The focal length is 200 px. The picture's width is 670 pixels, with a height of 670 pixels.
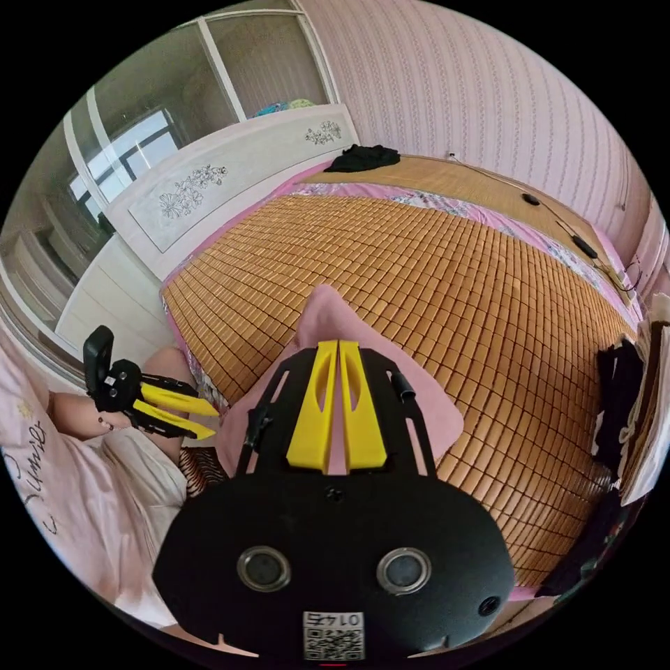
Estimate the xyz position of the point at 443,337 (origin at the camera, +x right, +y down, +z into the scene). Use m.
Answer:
(0.227, -0.011, 0.378)

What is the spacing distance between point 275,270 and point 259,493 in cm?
65.9

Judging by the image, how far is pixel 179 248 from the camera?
0.90m

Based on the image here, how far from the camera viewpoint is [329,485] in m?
0.05

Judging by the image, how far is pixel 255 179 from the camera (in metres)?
0.98

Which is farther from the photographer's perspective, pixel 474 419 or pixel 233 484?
pixel 474 419

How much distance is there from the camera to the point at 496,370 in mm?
315

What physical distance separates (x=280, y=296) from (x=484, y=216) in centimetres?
87.2

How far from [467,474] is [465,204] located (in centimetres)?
100.1

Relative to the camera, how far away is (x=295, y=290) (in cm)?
53.3

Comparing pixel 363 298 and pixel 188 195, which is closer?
pixel 363 298

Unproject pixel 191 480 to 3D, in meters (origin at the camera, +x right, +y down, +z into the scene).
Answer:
(-0.369, 0.351, 0.341)

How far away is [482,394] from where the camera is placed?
301 millimetres

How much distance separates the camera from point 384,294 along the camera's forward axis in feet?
1.54

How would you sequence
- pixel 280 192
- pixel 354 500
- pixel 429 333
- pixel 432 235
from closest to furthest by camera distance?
1. pixel 354 500
2. pixel 429 333
3. pixel 432 235
4. pixel 280 192

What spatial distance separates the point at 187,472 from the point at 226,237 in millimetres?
1098

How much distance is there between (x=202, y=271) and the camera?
76.7 centimetres

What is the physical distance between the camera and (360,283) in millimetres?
503

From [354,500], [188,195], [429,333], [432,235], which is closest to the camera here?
[354,500]

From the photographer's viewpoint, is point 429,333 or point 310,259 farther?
point 310,259

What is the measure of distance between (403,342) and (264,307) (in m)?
0.38

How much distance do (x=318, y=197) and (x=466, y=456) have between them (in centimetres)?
120.3

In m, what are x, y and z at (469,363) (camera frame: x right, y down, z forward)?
(0.267, 0.041, 0.338)
